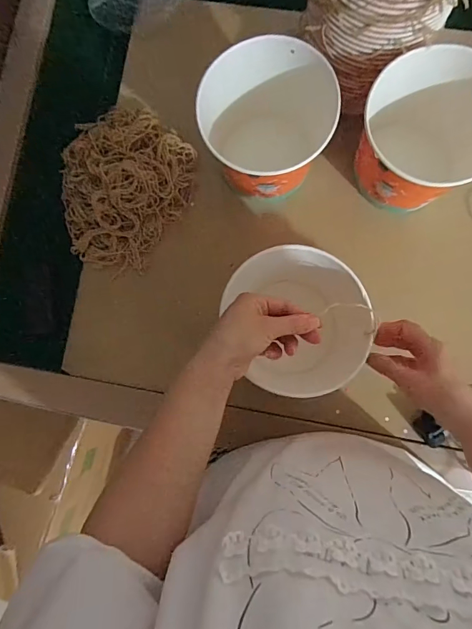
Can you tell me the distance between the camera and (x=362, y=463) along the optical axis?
38.9 cm

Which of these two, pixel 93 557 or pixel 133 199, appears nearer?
pixel 93 557

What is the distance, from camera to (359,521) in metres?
0.285

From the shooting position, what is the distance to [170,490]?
12.93 inches

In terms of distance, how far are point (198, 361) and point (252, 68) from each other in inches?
13.87

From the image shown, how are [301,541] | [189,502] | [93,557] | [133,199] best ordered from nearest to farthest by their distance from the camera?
[301,541], [93,557], [189,502], [133,199]

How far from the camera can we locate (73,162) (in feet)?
1.843

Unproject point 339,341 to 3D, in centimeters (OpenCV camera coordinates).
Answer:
(14.5, 3.7, 55.0)

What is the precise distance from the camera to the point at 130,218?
21.56 inches

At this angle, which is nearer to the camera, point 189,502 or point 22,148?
point 189,502

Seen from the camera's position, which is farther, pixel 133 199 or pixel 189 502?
pixel 133 199

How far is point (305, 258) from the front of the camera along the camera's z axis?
1.422 ft

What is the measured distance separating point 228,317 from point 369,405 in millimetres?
288

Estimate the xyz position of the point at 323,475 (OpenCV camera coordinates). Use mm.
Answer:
(78, 144, 351)

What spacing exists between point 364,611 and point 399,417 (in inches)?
14.24

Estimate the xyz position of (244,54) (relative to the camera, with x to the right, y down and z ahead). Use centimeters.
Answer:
(1.0, -29.8, 45.1)

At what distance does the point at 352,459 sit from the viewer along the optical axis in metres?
0.395

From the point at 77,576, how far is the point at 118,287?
1.335 feet

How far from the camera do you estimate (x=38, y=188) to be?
1.950 feet

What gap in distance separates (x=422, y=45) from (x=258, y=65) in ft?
0.599

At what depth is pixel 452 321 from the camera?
567 millimetres

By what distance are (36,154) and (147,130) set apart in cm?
18.7

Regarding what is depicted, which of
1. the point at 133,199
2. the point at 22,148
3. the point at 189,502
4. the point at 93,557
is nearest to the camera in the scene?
the point at 93,557
